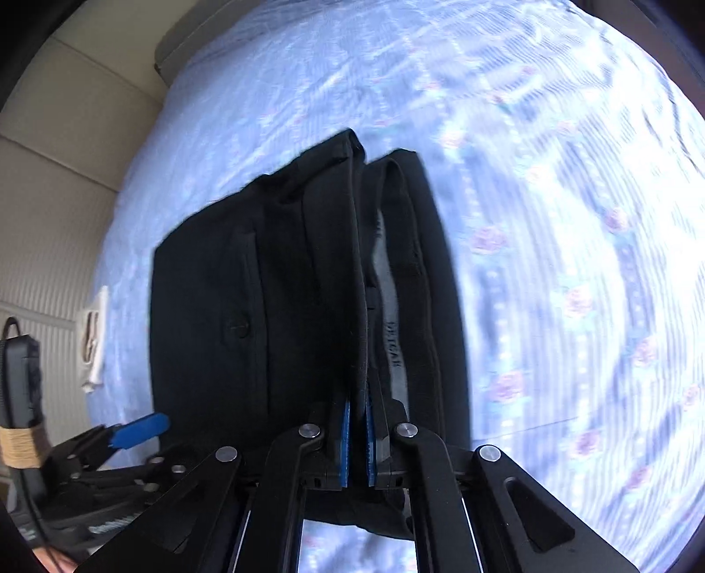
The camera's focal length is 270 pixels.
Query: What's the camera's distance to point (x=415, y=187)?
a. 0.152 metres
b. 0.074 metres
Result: a
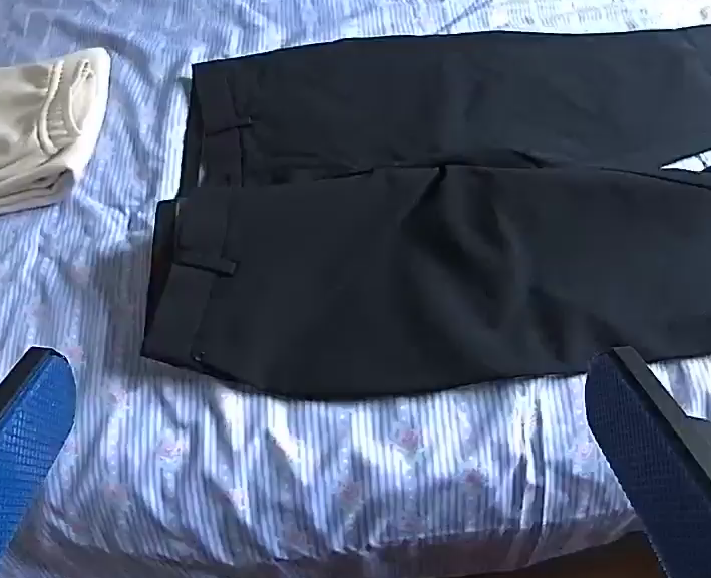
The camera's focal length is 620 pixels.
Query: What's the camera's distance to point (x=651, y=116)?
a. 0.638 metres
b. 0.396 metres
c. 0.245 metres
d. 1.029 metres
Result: a
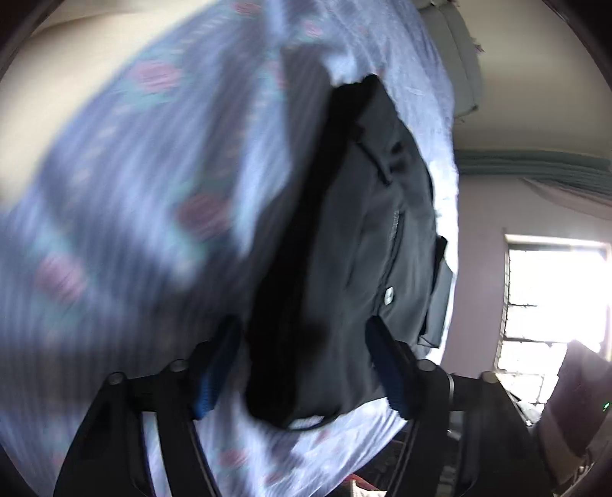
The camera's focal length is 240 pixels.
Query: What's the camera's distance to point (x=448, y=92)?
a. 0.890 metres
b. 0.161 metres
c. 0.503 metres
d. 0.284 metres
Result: a
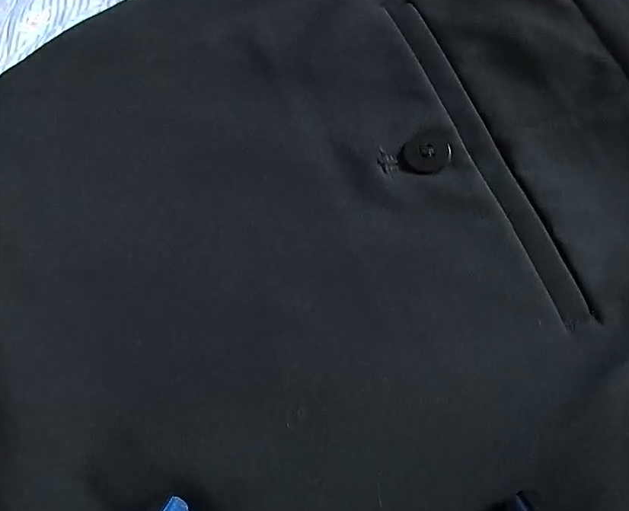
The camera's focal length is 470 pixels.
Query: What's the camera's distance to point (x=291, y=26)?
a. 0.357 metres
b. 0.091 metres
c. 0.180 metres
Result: c
